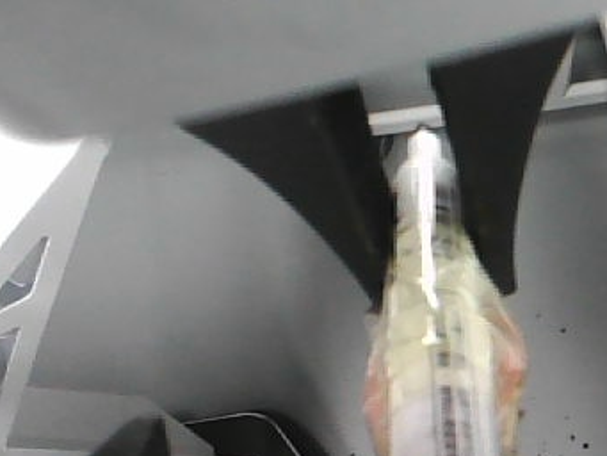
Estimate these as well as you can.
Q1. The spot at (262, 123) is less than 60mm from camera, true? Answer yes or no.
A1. No

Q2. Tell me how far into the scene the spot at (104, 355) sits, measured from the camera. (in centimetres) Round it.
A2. 116cm

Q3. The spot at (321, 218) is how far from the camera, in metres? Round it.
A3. 0.14m

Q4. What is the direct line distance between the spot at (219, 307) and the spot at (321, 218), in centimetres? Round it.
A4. 103cm

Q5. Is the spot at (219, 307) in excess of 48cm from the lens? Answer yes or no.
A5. Yes

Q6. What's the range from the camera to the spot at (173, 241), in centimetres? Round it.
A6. 122cm

